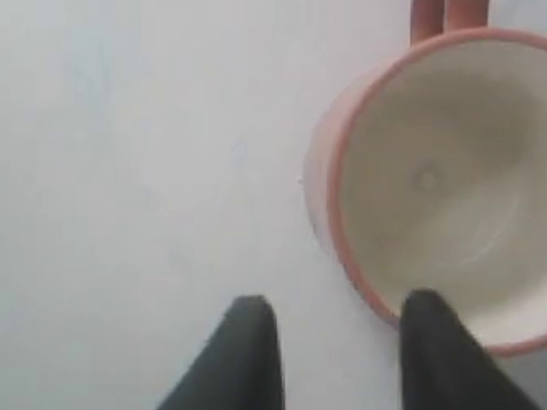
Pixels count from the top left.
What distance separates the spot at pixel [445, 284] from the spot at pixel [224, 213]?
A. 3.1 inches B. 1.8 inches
A
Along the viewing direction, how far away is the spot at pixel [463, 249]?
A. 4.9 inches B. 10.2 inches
B
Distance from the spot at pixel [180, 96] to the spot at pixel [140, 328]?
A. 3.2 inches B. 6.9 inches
A
